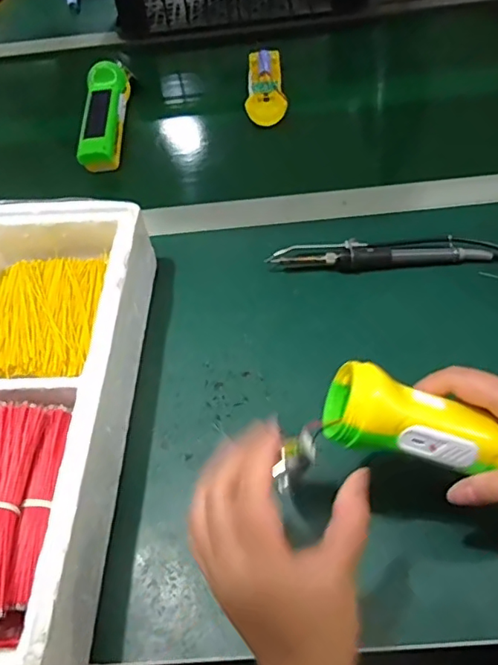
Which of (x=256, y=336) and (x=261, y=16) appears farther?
(x=261, y=16)

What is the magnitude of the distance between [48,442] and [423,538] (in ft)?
0.914

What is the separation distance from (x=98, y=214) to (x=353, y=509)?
0.359 meters

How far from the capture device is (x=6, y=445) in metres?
0.365

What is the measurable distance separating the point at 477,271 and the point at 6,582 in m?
0.461

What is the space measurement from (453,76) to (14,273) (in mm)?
677

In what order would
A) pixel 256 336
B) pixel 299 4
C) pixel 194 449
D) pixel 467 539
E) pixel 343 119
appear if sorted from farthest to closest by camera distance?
pixel 343 119, pixel 299 4, pixel 256 336, pixel 194 449, pixel 467 539

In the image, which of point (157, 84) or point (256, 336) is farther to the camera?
point (157, 84)

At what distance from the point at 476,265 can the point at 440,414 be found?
24.4 cm

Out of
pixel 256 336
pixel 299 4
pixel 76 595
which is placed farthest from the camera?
pixel 299 4

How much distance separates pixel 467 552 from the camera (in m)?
0.373

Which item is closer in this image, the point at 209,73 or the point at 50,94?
the point at 209,73

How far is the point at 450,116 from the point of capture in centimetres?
80.9

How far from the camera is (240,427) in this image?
1.452 ft

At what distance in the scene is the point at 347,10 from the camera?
0.835m

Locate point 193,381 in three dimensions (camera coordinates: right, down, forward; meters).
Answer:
(-0.049, 0.044, 0.471)

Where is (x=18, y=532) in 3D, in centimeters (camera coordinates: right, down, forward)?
(-15.2, 13.2, 34.9)

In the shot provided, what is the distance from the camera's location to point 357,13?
842mm

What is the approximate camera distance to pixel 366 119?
36.36 inches

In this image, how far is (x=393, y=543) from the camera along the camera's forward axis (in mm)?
384

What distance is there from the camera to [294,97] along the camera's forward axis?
91.9 centimetres

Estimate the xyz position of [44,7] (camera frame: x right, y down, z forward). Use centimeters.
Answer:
(-40.0, -63.6, 103.5)

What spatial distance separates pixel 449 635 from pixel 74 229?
45.4 cm
